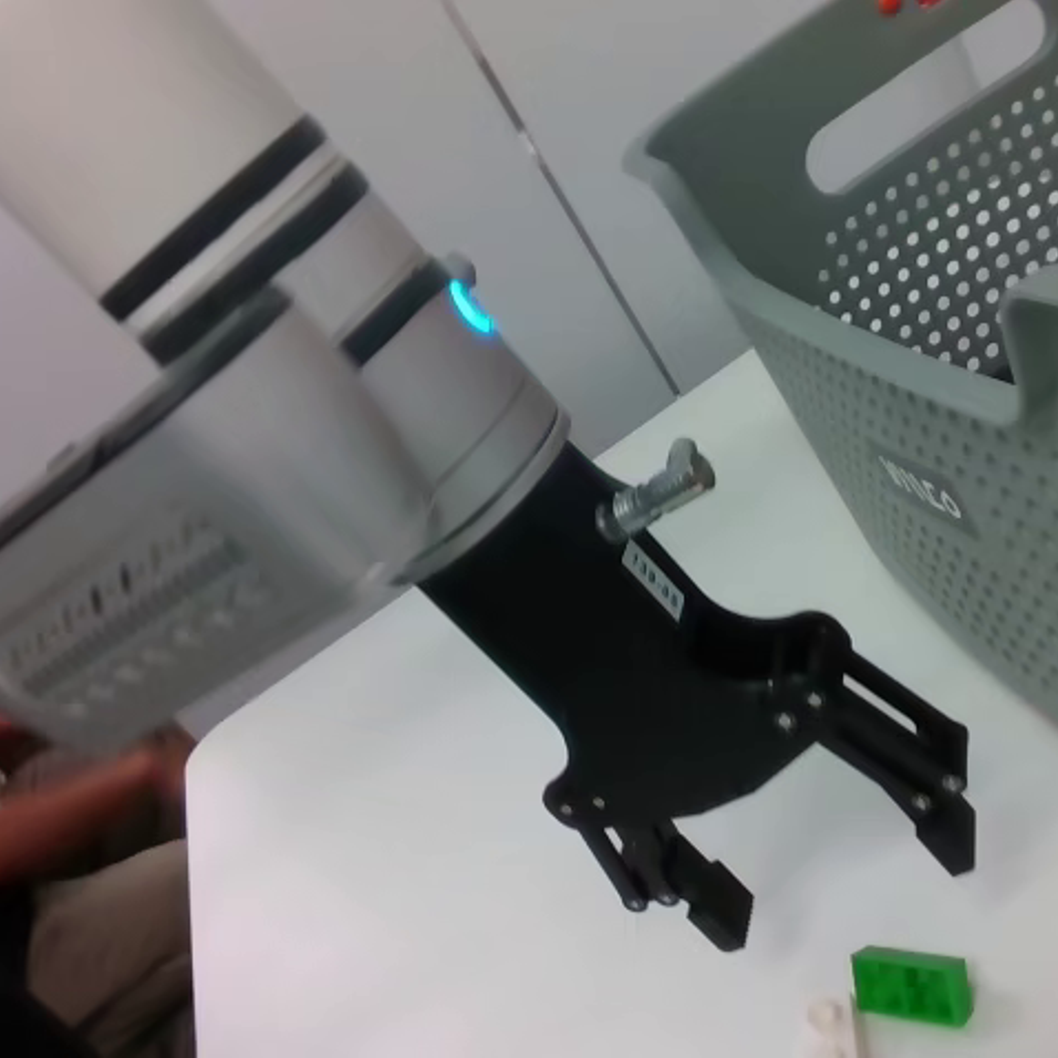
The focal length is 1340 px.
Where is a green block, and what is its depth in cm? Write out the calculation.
Location: (908, 986)
Opposite edges: (852, 978), (970, 994)
Size in the image = sqrt((970 - 852)^2 + (994 - 978)^2) = 119 px
Real size: about 3.4 cm
Depth = focal length * real size / size in the image = 1340 * 3.4 / 119 = 38.3 cm
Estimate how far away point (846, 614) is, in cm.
53.0
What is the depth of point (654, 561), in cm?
31.6
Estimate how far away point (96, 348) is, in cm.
78.9
